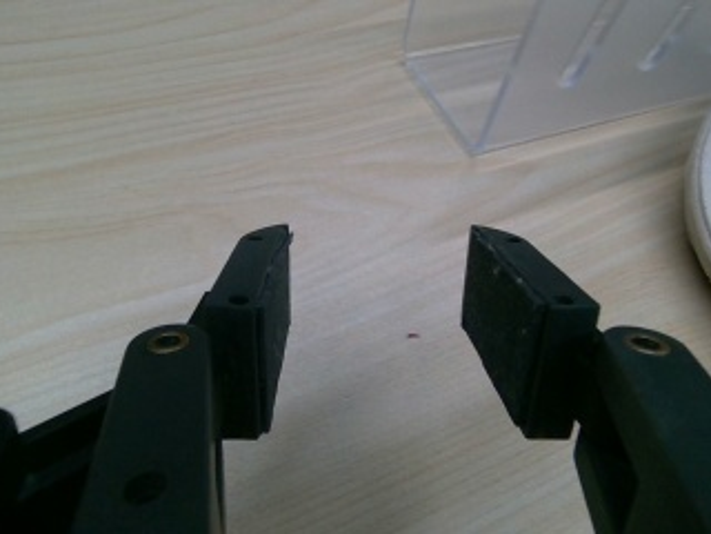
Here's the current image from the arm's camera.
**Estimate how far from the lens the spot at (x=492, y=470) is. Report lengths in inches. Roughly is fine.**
5 inches

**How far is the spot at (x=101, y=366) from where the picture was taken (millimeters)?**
129 millimeters

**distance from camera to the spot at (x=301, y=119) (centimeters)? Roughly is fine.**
19 centimeters

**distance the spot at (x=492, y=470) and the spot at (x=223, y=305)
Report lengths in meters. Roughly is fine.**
0.09 meters

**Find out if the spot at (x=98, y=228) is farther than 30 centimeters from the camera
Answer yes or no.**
no

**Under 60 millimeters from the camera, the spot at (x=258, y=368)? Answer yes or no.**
no

